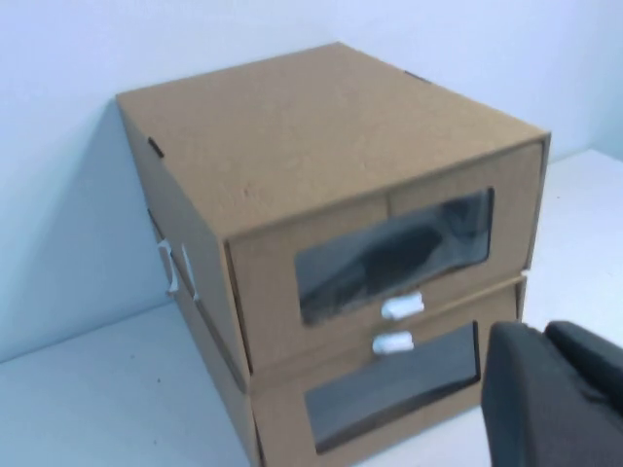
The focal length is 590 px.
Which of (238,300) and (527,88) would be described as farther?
(527,88)

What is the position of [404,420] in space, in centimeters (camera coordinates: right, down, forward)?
(8.9, 16.1, 53.2)

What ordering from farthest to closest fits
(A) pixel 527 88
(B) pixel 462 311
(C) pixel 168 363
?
(A) pixel 527 88
(C) pixel 168 363
(B) pixel 462 311

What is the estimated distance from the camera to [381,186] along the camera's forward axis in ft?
1.34

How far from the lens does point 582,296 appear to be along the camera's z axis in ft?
2.20

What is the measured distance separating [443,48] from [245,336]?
1.701ft

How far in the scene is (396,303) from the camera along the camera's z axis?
465 millimetres

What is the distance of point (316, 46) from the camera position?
68.6 cm

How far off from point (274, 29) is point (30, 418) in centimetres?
47.8

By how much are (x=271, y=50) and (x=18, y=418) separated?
0.47 m

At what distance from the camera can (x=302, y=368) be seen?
0.45 meters

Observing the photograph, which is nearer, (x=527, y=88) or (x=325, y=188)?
(x=325, y=188)

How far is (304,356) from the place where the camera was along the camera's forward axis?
449mm

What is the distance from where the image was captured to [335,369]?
0.47m

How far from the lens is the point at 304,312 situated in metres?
0.43

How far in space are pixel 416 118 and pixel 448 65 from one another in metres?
0.32

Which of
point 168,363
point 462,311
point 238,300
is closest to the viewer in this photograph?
point 238,300

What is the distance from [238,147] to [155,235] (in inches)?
10.44

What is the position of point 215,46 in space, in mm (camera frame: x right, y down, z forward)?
(-96, -210, 636)

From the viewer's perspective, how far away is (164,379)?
622mm

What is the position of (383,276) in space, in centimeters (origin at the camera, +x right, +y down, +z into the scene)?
(6.0, 2.8, 45.6)

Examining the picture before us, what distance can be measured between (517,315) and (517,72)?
43.7 centimetres
